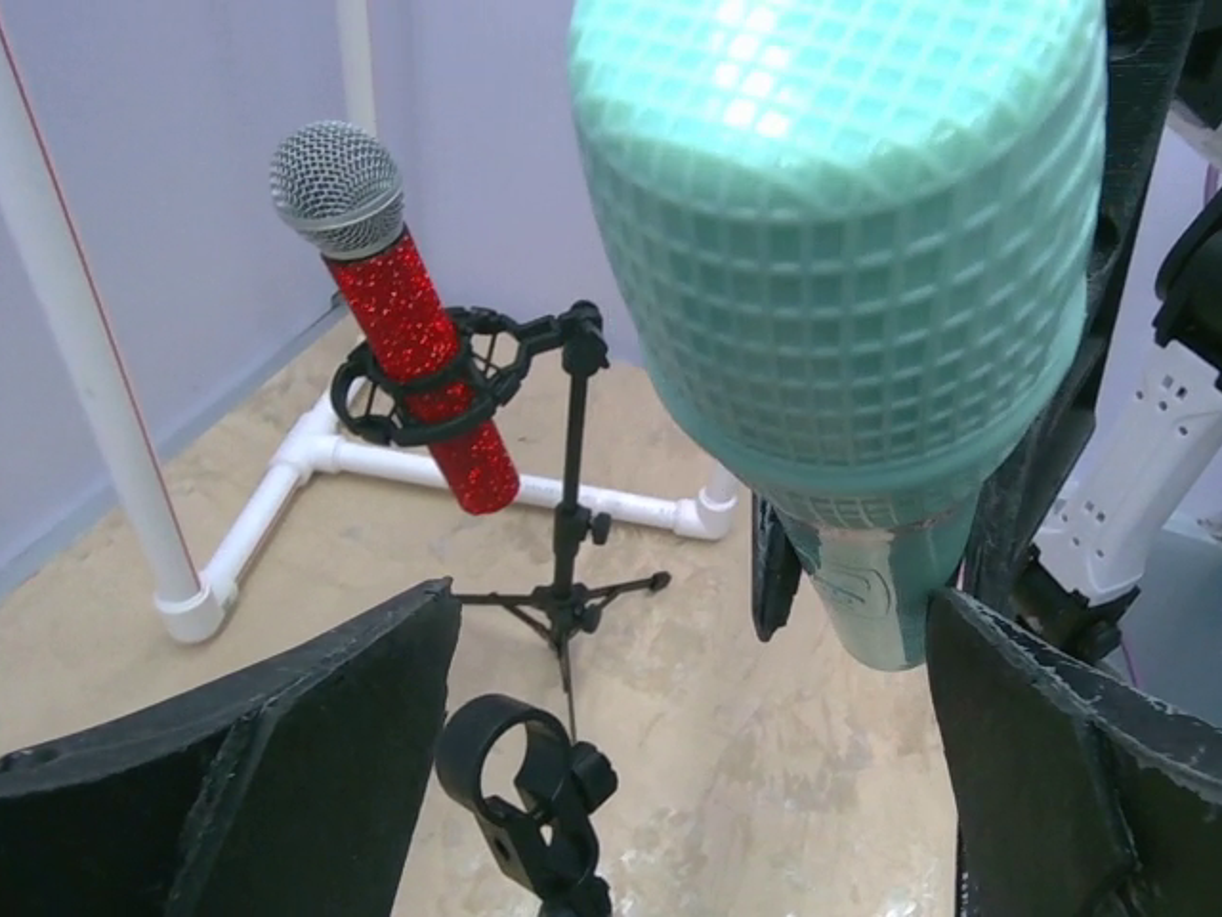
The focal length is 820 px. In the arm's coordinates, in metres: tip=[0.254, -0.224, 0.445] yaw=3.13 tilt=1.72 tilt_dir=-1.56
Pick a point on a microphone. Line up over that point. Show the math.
Microphone: pixel (333, 172)
Going straight down, the gripper lands: below the image
Error right in the image: about -0.149 m
Error up in the image: about 0.223 m
Image right, in the arm's axes = (cos(yaw), sin(yaw)) = (cos(3.13), sin(3.13)) = (-1.000, 0.012)
Image up, in the arm's axes = (-sin(yaw), cos(yaw)) = (-0.012, -1.000)
Move = error right * image right + error up * image up = -0.149 * (-1.000, 0.012) + 0.223 * (-0.012, -1.000) = (0.146, -0.225) m
New position = tip + move = (0.254, -0.224) + (0.146, -0.225) = (0.400, -0.449) m
Distance to move = sqrt(0.146^2 + (-0.225)^2) = 0.268 m
Lined up before the move (within 0.02 m)? 0.268 >= 0.02, so no
